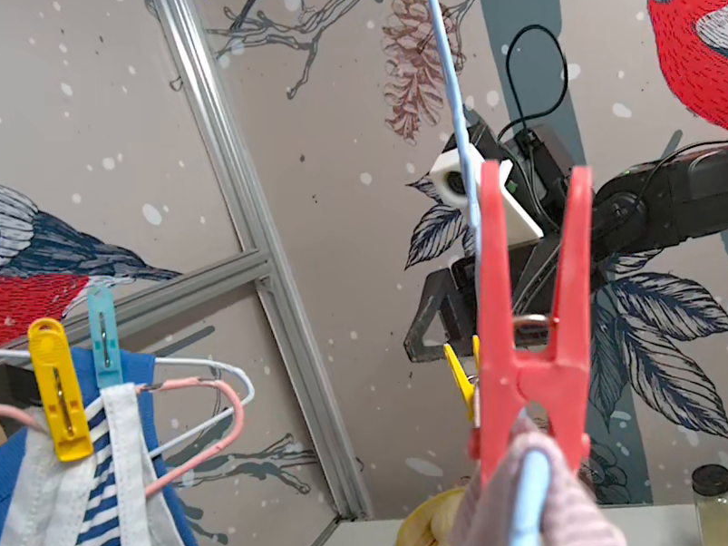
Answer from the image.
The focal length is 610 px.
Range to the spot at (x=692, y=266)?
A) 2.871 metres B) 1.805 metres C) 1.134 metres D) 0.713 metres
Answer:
D)
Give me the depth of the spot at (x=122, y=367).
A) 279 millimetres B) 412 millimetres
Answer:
B)
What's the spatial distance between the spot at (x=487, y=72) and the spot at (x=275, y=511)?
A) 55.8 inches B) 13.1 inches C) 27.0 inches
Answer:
C)
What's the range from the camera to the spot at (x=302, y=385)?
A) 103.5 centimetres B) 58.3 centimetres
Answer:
A)
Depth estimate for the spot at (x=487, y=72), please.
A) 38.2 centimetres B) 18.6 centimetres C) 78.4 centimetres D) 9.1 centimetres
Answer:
C)
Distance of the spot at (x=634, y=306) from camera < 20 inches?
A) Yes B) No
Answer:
B)
